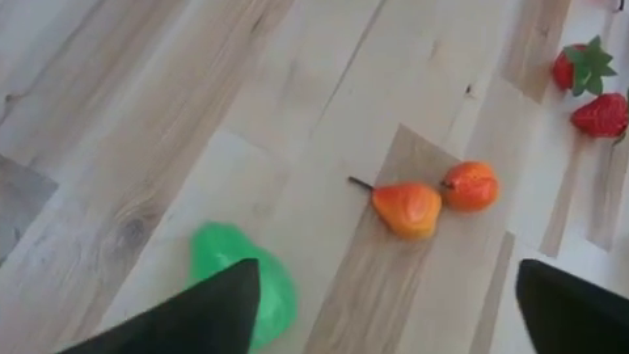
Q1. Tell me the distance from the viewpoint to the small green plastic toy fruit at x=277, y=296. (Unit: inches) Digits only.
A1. 7

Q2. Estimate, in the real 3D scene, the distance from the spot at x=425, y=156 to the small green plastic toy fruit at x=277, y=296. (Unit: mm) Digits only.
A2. 123

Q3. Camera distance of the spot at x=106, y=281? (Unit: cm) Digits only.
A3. 19

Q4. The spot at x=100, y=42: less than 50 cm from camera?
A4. yes

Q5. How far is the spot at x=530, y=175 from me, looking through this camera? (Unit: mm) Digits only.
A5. 270

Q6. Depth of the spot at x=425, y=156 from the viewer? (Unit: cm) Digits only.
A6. 25

